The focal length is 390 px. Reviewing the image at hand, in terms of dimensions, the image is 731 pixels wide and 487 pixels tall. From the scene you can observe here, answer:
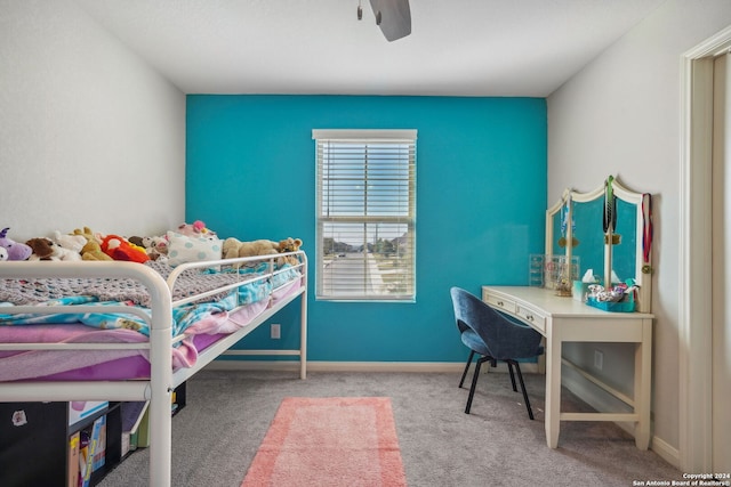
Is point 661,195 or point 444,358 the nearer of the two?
point 661,195

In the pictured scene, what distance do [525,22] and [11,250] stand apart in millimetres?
2567

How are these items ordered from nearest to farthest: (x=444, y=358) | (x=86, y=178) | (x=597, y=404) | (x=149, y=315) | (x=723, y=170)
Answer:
(x=149, y=315) → (x=723, y=170) → (x=86, y=178) → (x=597, y=404) → (x=444, y=358)

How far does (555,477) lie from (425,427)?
0.66 m

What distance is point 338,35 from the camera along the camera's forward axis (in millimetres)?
2225

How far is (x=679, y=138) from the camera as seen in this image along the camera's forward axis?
1811 millimetres

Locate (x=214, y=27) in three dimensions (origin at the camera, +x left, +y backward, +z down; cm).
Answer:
(82, -215, -118)

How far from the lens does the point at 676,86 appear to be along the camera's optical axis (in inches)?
72.1

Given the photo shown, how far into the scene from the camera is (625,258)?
7.12 feet

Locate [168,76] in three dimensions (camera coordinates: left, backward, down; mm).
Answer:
(1404, -2811, -1188)

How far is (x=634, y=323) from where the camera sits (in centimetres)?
197

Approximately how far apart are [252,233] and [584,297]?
2.36 m

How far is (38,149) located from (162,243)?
0.81 m

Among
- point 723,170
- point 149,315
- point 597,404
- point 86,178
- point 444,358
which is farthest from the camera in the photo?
point 444,358

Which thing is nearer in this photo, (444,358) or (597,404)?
(597,404)

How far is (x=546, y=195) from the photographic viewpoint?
10.2 ft

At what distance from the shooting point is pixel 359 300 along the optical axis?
314 centimetres

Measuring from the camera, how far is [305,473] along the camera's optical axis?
1.72m

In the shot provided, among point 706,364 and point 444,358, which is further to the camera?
point 444,358

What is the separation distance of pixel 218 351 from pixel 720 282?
6.83 feet

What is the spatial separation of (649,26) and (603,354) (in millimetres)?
1809

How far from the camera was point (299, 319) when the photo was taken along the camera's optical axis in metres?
3.13

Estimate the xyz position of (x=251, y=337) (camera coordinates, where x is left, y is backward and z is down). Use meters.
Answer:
(0.90, -3.14, 0.74)
